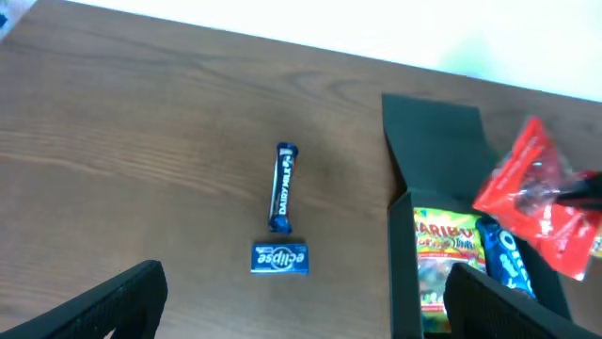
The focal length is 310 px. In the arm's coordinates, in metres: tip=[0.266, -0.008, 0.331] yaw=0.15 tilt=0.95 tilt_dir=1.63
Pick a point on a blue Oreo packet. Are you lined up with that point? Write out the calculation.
Blue Oreo packet: pixel (277, 258)
Where the gripper would land, going straight down: (266, 319)
Error right in the image ≈ 0.008 m
Error up in the image ≈ 0.073 m
Image right, in the arm's axes = (cos(yaw), sin(yaw)) = (cos(0.15), sin(0.15)) = (0.989, 0.149)
Image up, in the arm's axes = (-sin(yaw), cos(yaw)) = (-0.149, 0.989)
Move = error right × image right + error up × image up = 0.008 × (0.989, 0.149) + 0.073 × (-0.149, 0.989) = (-0.003, 0.073) m
Goal = tip + move = (0.266, -0.008) + (-0.003, 0.073) = (0.263, 0.065) m
Distance to move = √((-0.003)² + 0.073²) = 0.073 m
Lined up (within 0.02 m)? 0.073 ≥ 0.02, so no
